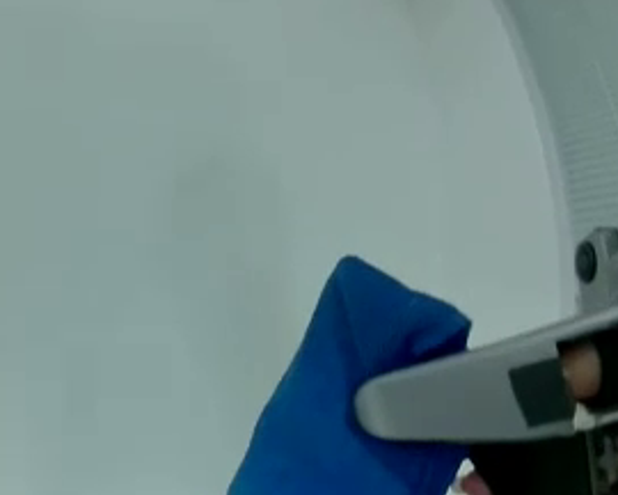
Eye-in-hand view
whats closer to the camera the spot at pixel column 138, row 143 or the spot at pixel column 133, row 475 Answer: the spot at pixel column 133, row 475
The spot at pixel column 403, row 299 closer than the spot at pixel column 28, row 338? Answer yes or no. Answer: yes
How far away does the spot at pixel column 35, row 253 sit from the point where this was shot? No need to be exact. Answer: 34 cm
